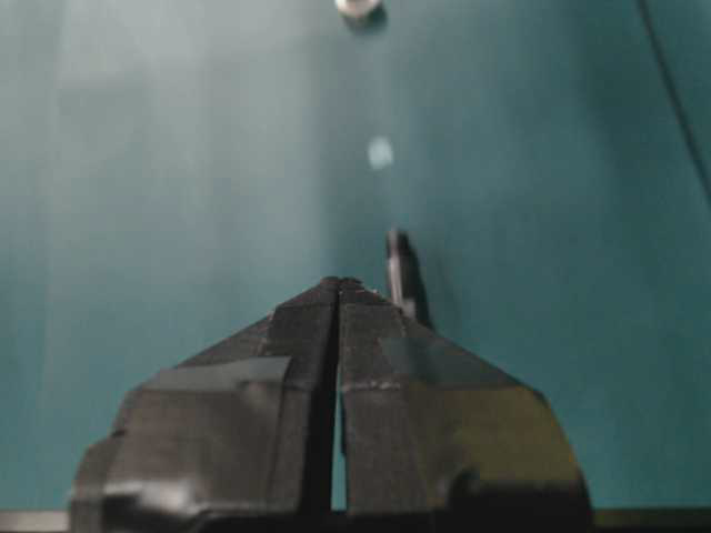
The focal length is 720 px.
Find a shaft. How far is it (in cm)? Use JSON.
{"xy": [399, 270], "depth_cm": 34.3}
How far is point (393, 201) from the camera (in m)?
0.357
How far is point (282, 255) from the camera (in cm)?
35.4
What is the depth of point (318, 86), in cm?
38.6
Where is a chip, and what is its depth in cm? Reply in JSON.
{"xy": [380, 151], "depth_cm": 36.8}
